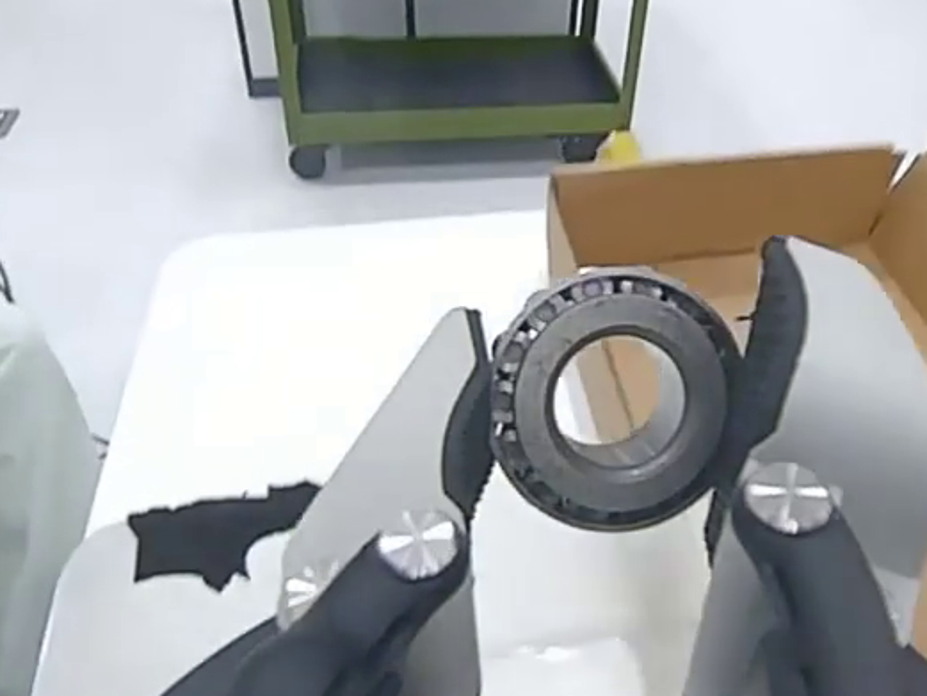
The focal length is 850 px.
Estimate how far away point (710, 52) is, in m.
2.056
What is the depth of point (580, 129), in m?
1.605
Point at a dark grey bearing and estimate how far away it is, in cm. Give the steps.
Pixel: (637, 483)
Opposite edges: (584, 528), (633, 269)
Size in the image = √((633 - 584)² + (528 - 269)²) = 264 px
True size ≈ 3.8 cm
Distance from the camera = focal length × true size / size in the image = 850 × 3.8 / 264 = 12.2 cm
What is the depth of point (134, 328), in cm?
130.6
